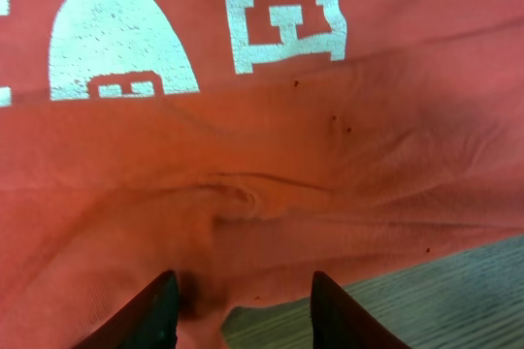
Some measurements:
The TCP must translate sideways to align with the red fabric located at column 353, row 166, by 2.0 in to the right.
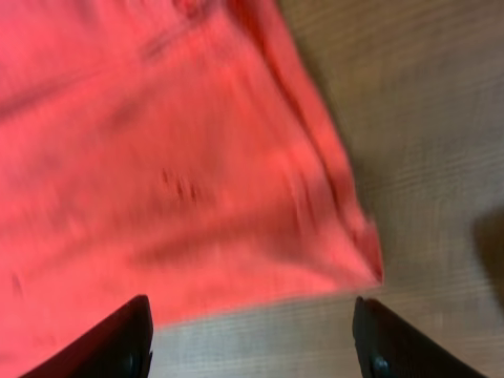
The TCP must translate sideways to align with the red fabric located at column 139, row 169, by 2.1 in to the left.
